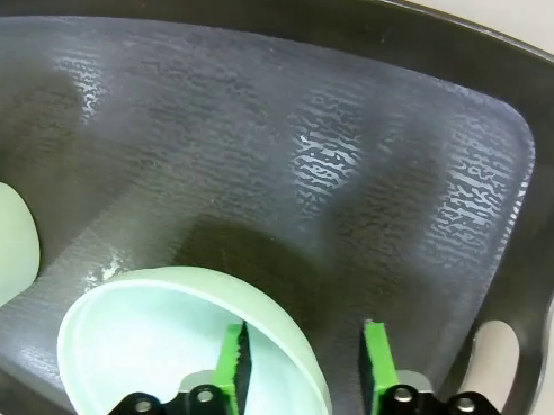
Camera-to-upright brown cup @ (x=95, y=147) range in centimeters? not in this picture
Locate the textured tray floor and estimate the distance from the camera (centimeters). (x=384, y=123), 14.8 cm
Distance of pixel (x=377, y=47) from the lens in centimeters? 13.6 cm
